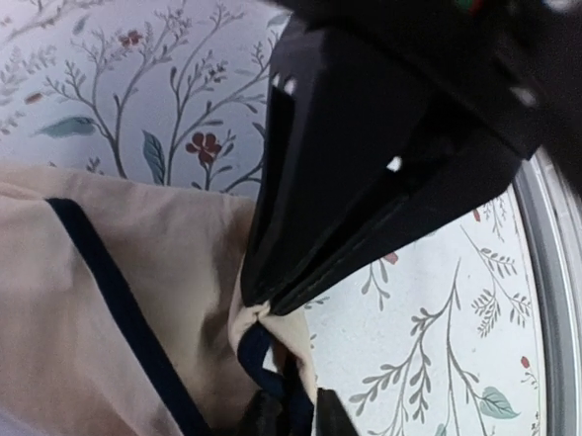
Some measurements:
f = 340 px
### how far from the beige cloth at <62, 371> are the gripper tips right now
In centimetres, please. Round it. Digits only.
8

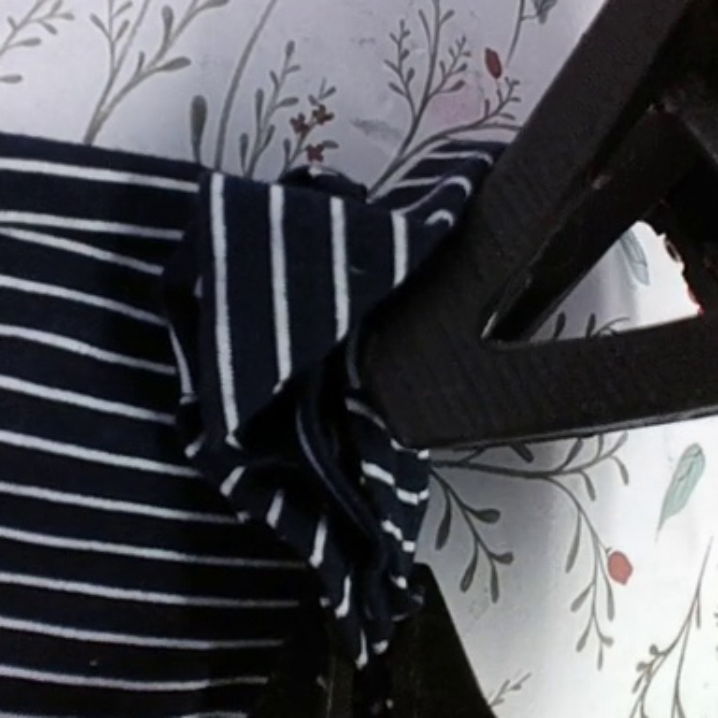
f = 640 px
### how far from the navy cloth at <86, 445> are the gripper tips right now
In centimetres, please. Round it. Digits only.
5

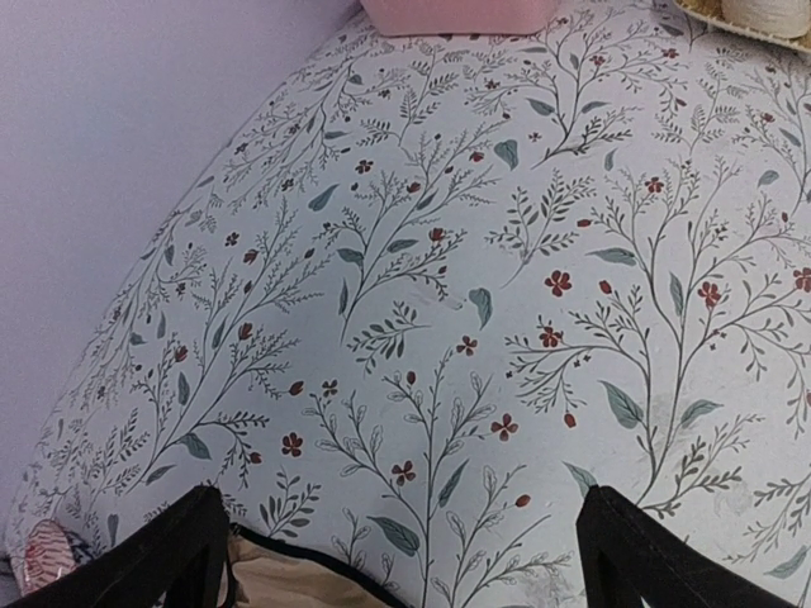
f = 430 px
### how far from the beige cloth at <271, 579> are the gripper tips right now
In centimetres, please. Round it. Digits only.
18

